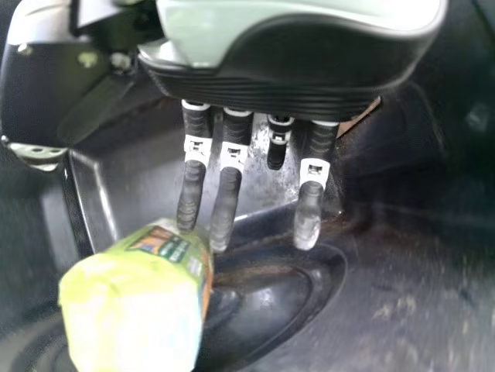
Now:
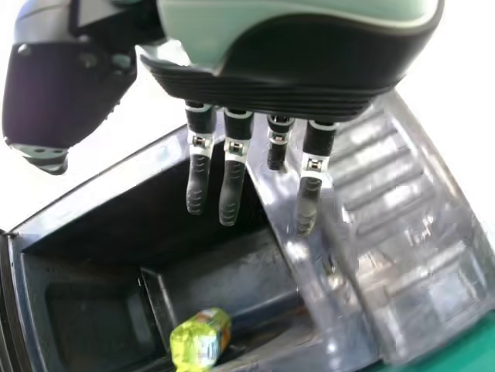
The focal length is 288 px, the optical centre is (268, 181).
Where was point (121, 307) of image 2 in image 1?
[29, 209]
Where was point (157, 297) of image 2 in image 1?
[90, 197]
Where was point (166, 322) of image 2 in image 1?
[103, 237]
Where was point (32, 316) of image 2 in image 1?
out of view
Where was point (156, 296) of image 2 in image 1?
[89, 195]
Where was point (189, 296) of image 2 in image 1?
[137, 198]
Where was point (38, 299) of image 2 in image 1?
out of view
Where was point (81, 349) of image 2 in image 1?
out of view
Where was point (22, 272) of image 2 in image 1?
out of view
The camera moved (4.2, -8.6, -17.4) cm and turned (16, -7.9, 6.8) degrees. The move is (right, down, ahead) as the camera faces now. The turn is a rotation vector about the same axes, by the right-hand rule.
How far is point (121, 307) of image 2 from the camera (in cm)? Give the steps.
Match in image 1: (29, 209)
Lens distortion: too large to triangulate
Depth ≈ 42.7 cm
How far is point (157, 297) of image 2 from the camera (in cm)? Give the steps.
Match in image 1: (90, 197)
Lens distortion: too large to triangulate
Depth ≈ 52.8 cm
